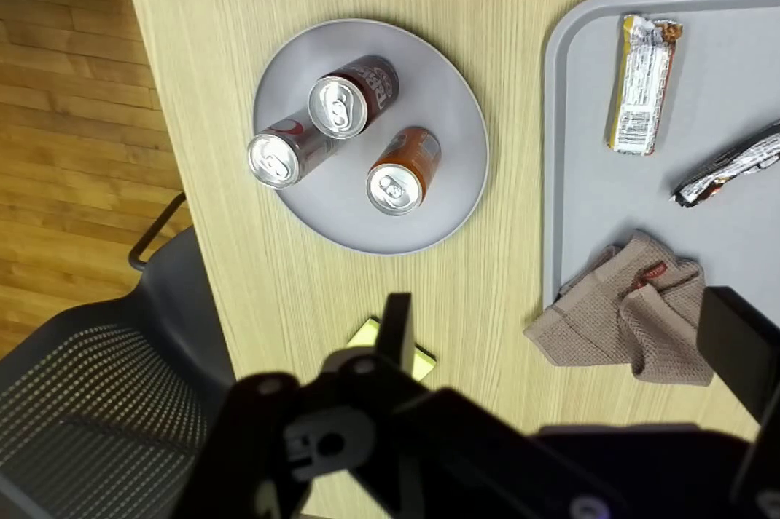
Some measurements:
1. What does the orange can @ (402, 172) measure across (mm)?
about 52 mm
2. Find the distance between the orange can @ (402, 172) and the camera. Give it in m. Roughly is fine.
about 0.48 m
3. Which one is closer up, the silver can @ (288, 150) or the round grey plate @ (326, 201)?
the silver can
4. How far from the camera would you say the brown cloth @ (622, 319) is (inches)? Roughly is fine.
about 24 in
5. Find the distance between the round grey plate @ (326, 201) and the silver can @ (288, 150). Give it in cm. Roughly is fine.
about 15 cm
